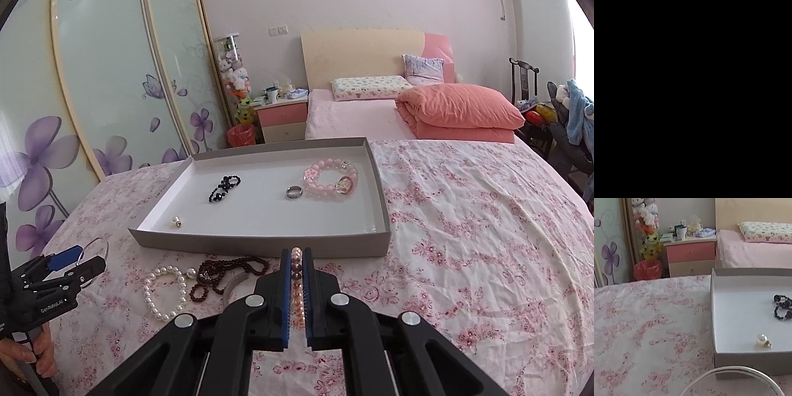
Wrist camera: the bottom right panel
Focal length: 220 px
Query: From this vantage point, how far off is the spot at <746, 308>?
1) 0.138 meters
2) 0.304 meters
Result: 2
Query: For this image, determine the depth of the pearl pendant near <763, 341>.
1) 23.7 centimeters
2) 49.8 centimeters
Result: 1
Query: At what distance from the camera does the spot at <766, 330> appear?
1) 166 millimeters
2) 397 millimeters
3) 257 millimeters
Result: 3
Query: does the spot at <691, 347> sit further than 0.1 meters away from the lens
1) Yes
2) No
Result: 1
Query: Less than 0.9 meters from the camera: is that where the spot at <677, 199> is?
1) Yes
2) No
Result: 2
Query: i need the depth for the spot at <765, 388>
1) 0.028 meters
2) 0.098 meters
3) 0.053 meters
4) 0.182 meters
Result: 4
